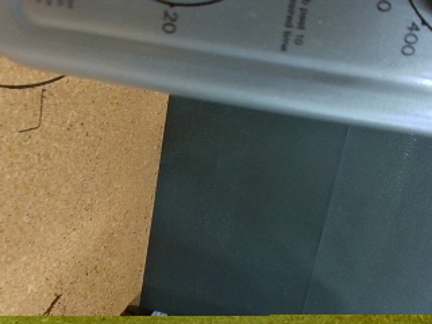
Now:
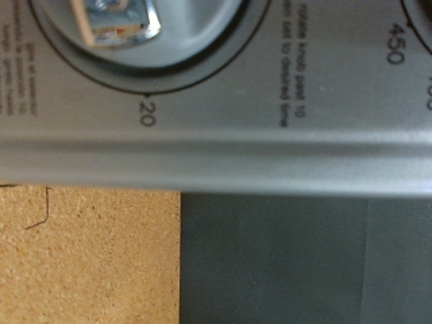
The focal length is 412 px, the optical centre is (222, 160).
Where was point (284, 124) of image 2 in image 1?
[283, 49]
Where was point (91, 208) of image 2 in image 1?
[80, 124]
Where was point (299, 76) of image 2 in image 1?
[303, 8]
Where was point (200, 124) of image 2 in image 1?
[213, 39]
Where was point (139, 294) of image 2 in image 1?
[115, 214]
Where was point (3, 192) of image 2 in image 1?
[2, 92]
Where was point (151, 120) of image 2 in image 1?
[172, 28]
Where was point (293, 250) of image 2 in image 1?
[264, 195]
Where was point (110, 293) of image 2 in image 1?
[89, 207]
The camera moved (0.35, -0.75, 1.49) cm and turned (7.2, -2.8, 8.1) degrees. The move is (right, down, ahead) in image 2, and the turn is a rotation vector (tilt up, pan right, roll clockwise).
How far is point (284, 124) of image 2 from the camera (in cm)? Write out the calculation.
In image 1: (283, 49)
Lens distortion: small
Corrected for the turn = (283, 49) rotated by (-7.2, 2.8, -8.1) degrees = (289, 94)
Disparity in y = 94 - 124 = -30 px
Pixels from centre = 94 - 160 = -66 px
Depth = (focal length * move down - pixels from centre * move ahead) / disparity = (412 * (-0.75) - (-66) * 1.49) / (-30) = (-309 - (-98.34)) / (-30) = -210.66 / (-30) = 7.0 cm
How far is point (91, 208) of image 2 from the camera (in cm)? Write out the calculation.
In image 1: (80, 124)
Lens distortion: small
Corrected for the turn = (80, 124) rotated by (-7.2, 2.8, -8.1) degrees = (102, 195)
Disparity in y = 195 - 208 = -13 px
Pixels from centre = 195 - 160 = 35 px
Depth = (focal length * move down - pixels from centre * move ahead) / disparity = (412 * (-0.75) - 35 * 1.49) / (-13) = (-309 - 52.15) / (-13) = -361.15 / (-13) = 27.8 cm
